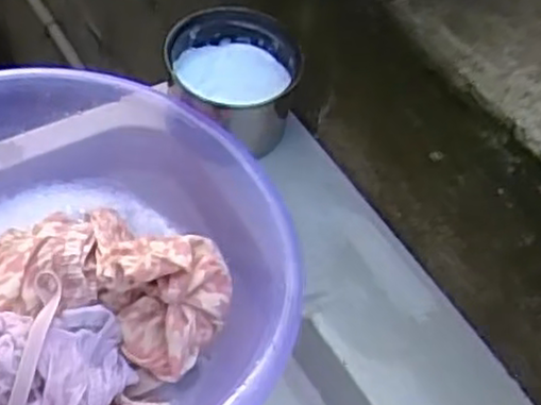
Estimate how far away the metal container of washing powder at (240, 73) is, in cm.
62.4
